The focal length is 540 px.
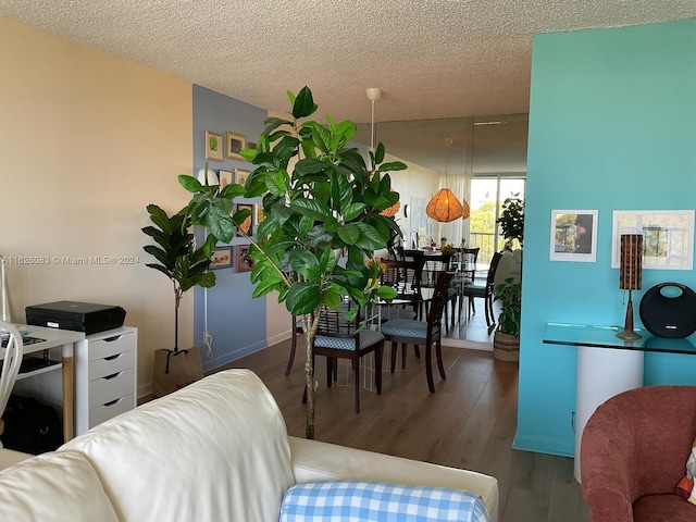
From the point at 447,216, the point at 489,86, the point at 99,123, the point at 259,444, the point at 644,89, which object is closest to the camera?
the point at 259,444

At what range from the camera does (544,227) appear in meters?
3.23

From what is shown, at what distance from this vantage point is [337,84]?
4414 mm

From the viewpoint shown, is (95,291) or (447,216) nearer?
(95,291)

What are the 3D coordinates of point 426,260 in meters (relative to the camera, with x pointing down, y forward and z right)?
(-0.01, 6.02, 0.89)

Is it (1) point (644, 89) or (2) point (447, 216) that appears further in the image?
(2) point (447, 216)

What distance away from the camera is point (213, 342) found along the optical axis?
490 centimetres

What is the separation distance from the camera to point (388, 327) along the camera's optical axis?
173 inches

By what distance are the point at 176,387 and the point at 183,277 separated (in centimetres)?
84

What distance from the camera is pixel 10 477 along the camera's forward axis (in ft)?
3.42

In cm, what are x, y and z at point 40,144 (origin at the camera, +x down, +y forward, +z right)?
(-72, 328, -188)

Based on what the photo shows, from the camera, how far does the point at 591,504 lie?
59.3 inches

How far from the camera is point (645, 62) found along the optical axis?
2.96m

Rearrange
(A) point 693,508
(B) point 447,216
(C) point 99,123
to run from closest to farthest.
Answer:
(A) point 693,508 < (C) point 99,123 < (B) point 447,216

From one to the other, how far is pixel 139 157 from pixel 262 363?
2.16 meters

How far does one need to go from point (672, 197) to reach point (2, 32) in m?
3.88

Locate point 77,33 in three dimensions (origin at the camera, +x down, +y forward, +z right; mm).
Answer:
(-1411, 3318, -1674)

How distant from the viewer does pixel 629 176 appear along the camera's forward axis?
304cm

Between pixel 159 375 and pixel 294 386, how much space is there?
1.05 m

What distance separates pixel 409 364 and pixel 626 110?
2.96 meters

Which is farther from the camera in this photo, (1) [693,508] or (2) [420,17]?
(2) [420,17]

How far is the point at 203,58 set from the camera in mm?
3779

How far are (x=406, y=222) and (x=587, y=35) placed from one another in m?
3.47
